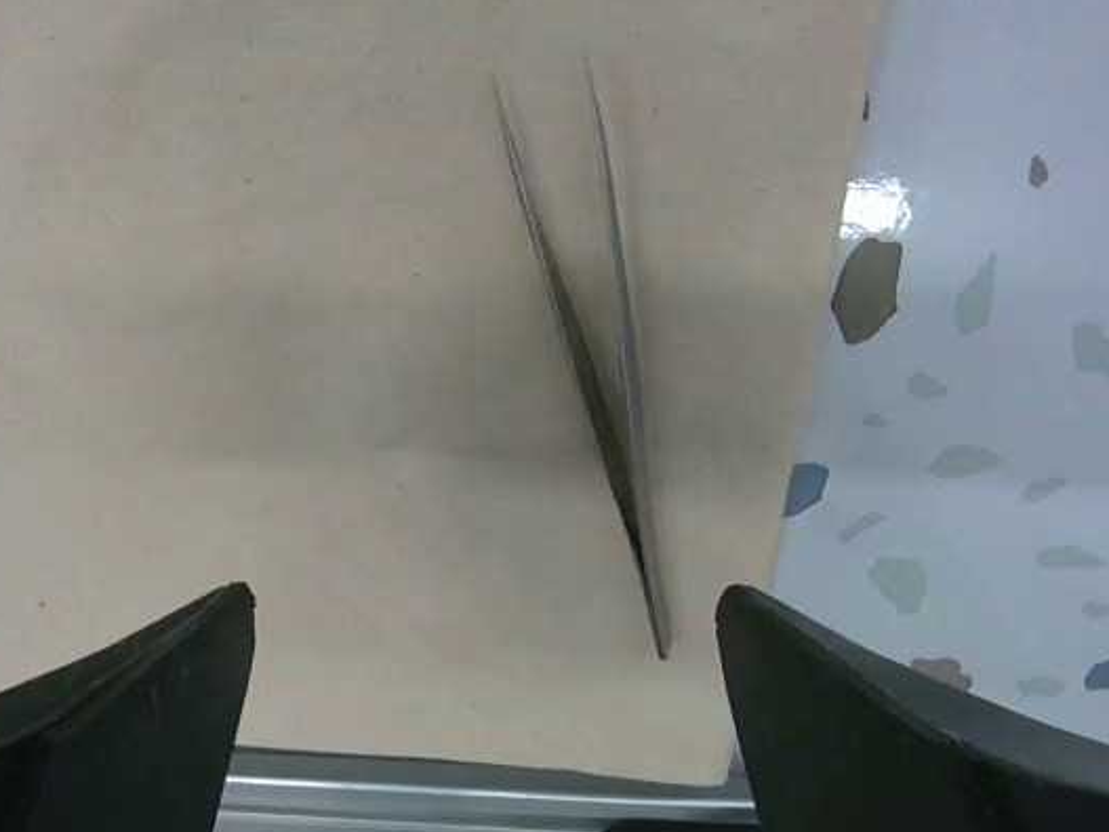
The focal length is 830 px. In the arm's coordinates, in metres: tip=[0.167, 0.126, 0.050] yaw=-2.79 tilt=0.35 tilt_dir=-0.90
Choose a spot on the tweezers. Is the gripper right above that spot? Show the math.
Tweezers: at (623, 458)
Spot straight below the gripper: (508, 488)
Error right in the picture ≈ 0.025 m
Error up in the picture ≈ 0.009 m
Picture right, in the arm's axes = (cos(yaw), sin(yaw)) = (cos(-2.79), sin(-2.79)) = (-0.939, -0.344)
Picture up, in the arm's axes = (-sin(yaw), cos(yaw)) = (0.344, -0.939)
Move = error right · picture right + error up · picture up = 0.025 · (-0.939, -0.344) + 0.009 · (0.344, -0.939) = (-0.020, -0.017) m
Goal = tip + move = (0.167, 0.126) + (-0.020, -0.017) = (0.147, 0.109) m
Distance to move = √((-0.020)² + (-0.017)²) = 0.026 m
Lined up (within 0.02 m)? 0.026 ≥ 0.02, so no
